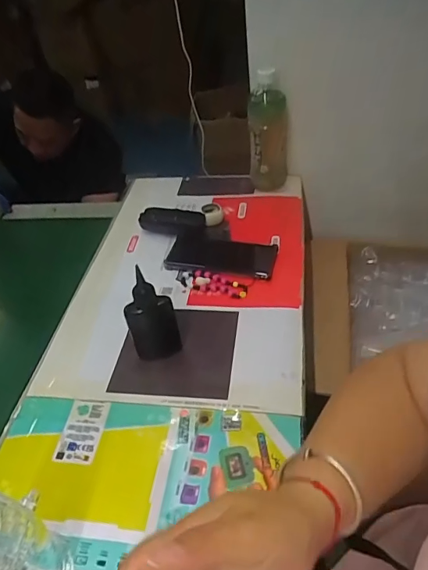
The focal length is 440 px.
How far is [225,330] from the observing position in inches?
23.34

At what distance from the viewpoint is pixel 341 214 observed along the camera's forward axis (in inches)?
31.51

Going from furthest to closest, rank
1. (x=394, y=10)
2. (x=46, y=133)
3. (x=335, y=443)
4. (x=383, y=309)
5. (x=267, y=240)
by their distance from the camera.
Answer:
(x=46, y=133), (x=383, y=309), (x=267, y=240), (x=394, y=10), (x=335, y=443)

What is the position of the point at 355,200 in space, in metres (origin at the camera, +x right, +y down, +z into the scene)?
(0.248, -0.148, 0.775)

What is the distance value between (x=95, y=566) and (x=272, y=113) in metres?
0.654

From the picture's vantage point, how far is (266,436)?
47.1 centimetres

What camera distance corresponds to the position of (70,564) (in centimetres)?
40.0

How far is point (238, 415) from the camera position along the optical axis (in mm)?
494

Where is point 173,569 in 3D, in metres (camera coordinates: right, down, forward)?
(-0.019, 0.138, 0.214)

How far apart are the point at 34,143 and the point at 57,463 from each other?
1.122 m

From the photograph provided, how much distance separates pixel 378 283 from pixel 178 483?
1.858 feet

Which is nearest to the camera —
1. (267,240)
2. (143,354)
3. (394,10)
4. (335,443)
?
(335,443)

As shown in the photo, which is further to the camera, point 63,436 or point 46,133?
point 46,133

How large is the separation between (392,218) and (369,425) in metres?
0.560

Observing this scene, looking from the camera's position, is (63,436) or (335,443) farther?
(63,436)

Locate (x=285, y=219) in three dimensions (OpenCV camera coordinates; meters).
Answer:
(0.127, -0.116, 0.790)

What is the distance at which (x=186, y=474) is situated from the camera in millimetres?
451

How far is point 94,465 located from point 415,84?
779mm

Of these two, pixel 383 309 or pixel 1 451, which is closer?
pixel 1 451

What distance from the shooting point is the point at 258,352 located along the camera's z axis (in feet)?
1.820

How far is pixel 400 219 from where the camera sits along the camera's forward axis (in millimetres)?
833

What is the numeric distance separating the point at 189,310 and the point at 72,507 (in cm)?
28.0

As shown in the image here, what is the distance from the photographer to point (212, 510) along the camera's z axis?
0.249 metres
